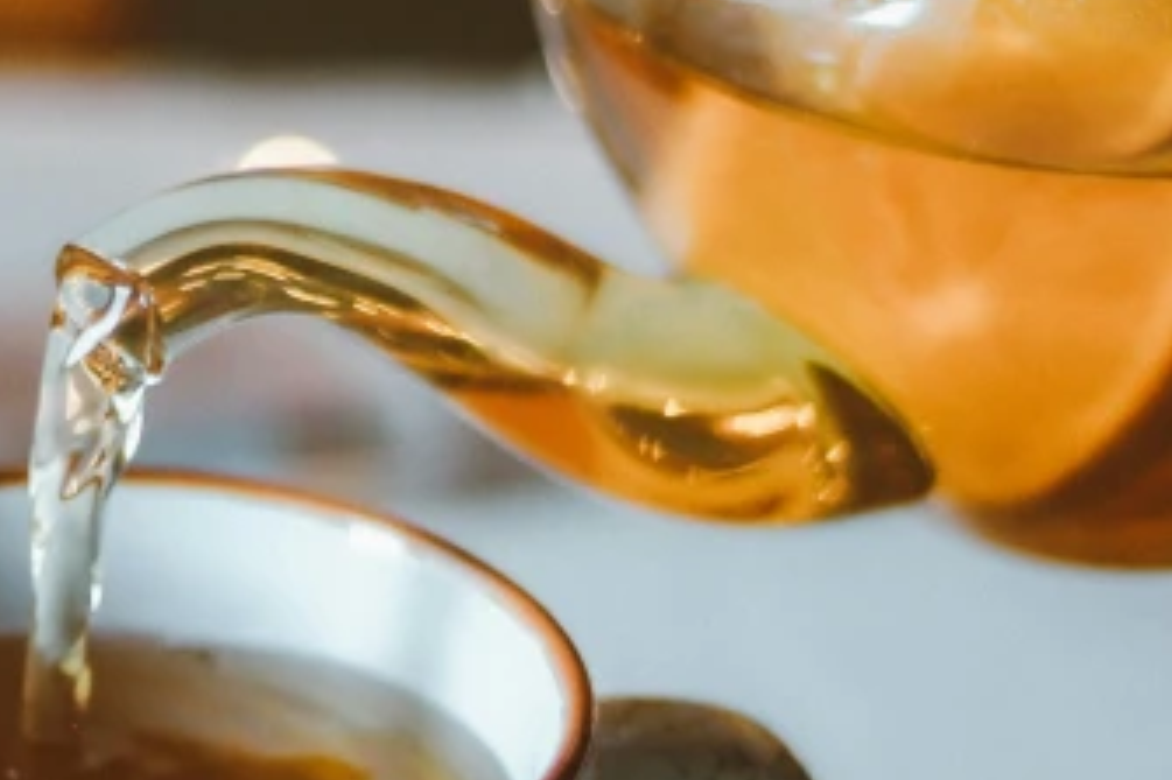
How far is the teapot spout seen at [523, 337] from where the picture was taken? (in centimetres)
43.7 centimetres
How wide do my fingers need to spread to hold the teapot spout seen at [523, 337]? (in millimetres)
20 millimetres
